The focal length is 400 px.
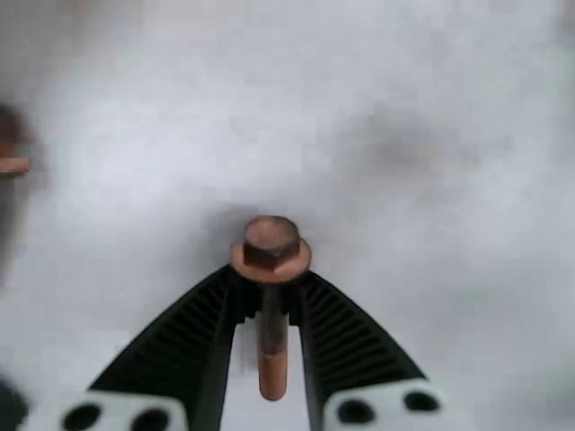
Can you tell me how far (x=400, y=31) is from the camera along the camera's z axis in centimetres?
10.9

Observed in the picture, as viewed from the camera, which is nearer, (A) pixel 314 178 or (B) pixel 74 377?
(A) pixel 314 178

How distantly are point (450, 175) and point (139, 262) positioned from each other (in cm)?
10.9

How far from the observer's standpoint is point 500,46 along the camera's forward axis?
0.112 metres

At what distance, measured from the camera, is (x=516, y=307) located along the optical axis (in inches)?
6.32

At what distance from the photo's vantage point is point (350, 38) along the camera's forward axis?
0.359ft

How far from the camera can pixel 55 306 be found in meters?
0.151

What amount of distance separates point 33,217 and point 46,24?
6.1 cm

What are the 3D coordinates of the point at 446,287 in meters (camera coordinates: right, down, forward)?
(0.060, 0.027, 0.154)

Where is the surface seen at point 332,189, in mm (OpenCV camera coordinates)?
(15, -8, 132)

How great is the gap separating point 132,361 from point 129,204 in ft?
0.189

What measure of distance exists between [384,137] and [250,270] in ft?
0.188

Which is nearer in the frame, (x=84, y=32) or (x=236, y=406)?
(x=84, y=32)

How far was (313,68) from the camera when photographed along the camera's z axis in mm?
113

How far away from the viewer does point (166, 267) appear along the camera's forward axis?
14.4 cm

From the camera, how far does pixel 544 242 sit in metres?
0.146

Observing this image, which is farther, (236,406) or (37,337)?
(236,406)

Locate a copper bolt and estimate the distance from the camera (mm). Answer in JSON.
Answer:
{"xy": [269, 250], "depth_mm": 114}
